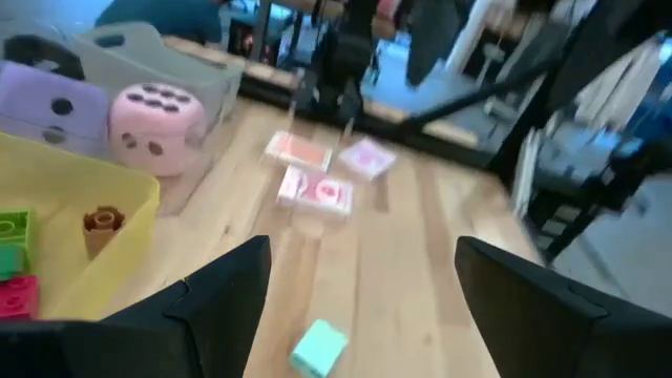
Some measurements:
From which side should air be blown at the pink die at pixel column 158, row 114 to move it away from the photo's middle, right or left? Format: JSON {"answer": "right"}
Would taping a card over the left half of the image leave the pink die at pixel column 158, row 114 mostly uncovered? Format: JSON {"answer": "no"}
